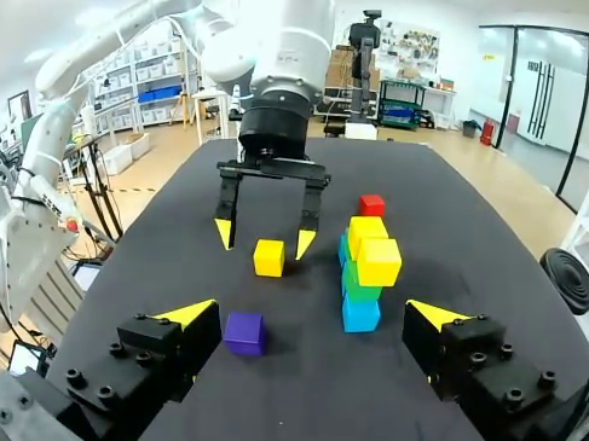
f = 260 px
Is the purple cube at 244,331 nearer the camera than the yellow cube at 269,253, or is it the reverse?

the purple cube

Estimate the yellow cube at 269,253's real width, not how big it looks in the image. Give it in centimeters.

3.4 cm

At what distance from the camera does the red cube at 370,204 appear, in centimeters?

37.7 cm

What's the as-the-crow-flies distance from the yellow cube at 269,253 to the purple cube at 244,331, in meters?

0.101 m

